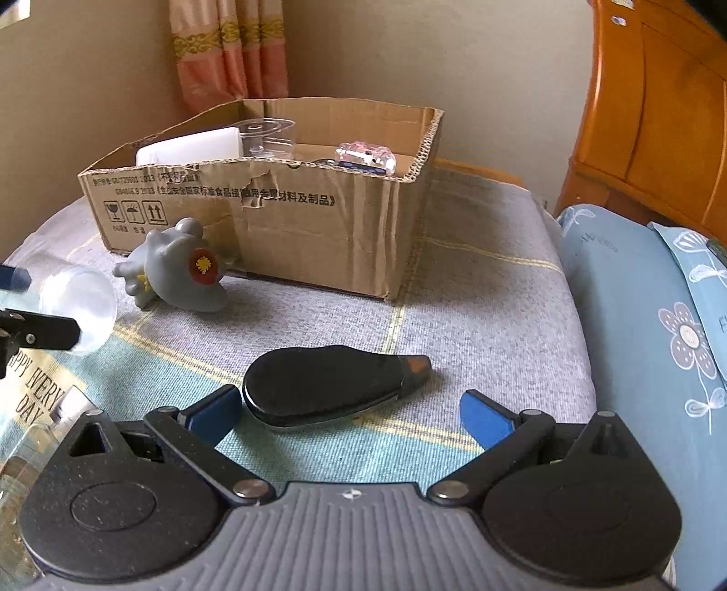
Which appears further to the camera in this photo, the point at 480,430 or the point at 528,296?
the point at 528,296

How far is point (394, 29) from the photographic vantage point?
62.9cm

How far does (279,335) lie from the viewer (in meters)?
0.18

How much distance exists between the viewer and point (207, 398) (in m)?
0.11

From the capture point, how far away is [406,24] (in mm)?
610

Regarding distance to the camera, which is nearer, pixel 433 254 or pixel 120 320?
pixel 120 320

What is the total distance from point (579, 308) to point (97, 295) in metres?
0.54

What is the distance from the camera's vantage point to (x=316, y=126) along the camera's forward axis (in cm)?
36.3

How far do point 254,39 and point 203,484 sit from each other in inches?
31.33

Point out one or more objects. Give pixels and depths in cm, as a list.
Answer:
- grey toy (182, 273): 15.8 cm
- black case (327, 387): 13.3 cm

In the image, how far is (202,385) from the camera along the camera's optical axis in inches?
6.21

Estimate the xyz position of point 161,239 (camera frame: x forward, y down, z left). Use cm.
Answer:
(15.5, -3.8, 10.0)

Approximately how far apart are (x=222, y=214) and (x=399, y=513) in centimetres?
18.0

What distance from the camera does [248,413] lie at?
139 millimetres

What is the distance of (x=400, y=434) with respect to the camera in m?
0.14

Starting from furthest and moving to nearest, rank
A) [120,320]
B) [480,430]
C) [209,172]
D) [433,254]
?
[433,254], [120,320], [209,172], [480,430]

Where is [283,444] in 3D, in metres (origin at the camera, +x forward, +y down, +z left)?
(0.138, 0.058, 0.030)

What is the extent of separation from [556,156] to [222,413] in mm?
929
